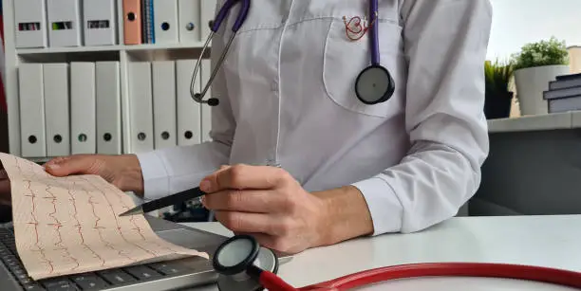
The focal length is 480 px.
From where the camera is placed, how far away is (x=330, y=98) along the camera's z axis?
73 cm

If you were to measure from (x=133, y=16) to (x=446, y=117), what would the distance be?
4.10 feet

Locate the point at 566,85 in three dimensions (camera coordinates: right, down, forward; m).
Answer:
(0.66, -0.14, 1.16)

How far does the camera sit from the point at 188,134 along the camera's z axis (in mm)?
1541

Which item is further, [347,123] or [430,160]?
[347,123]

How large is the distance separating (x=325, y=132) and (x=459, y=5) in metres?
0.26

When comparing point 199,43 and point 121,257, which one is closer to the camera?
point 121,257

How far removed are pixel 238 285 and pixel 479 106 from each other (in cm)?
44

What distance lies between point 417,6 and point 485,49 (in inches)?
4.6

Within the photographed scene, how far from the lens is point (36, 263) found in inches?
14.4

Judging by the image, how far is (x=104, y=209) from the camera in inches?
21.0

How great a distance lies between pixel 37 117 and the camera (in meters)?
1.57

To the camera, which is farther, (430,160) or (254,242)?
(430,160)

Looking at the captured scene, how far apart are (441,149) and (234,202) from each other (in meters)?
0.31

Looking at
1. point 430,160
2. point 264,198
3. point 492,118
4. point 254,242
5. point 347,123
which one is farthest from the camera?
point 492,118

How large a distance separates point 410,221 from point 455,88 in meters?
0.18

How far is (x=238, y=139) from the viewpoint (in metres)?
0.86

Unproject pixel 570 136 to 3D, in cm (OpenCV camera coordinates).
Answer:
(60, -2, 104)

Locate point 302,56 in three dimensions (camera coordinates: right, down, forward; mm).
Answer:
(18, -139, 752)

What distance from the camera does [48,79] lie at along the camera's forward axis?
5.13 ft

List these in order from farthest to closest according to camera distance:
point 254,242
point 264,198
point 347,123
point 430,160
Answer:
point 347,123 → point 430,160 → point 264,198 → point 254,242

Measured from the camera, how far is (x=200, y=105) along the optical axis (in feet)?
5.07

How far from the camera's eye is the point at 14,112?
1.59m
